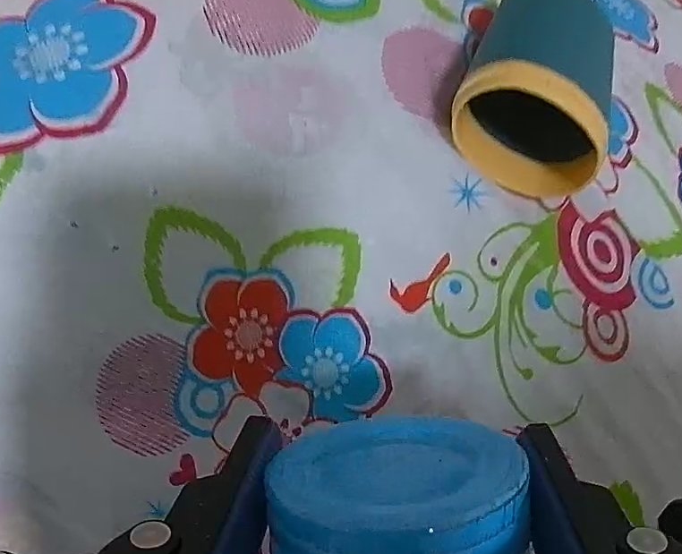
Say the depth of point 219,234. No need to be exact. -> 19 cm
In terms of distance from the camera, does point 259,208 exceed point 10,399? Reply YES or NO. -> YES
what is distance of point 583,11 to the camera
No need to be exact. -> 22 cm
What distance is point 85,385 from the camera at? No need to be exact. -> 16 cm
